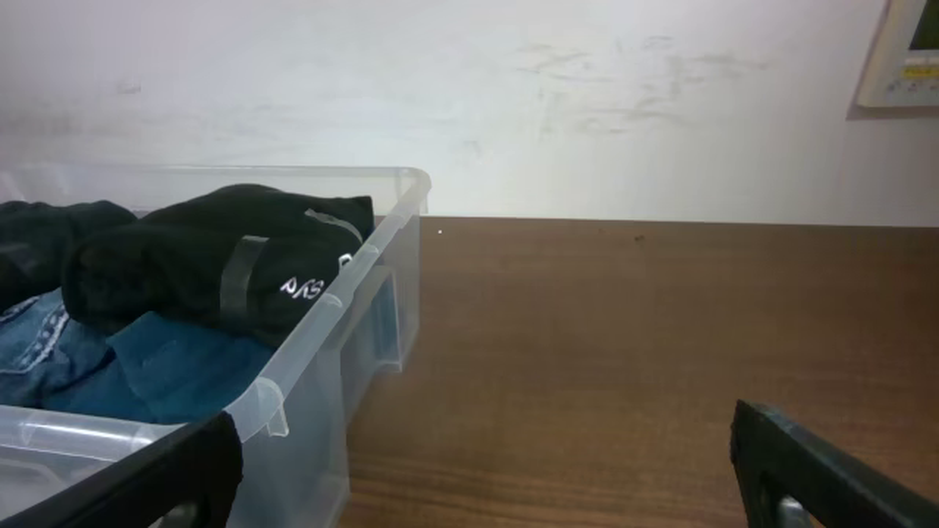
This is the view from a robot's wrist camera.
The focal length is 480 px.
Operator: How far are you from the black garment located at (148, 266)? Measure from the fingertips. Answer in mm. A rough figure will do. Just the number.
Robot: 210
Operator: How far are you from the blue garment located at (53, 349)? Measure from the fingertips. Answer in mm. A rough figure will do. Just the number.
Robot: 256
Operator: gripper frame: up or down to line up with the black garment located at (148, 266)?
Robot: down
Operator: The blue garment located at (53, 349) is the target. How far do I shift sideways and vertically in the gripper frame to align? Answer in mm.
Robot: left by 211, then down by 70
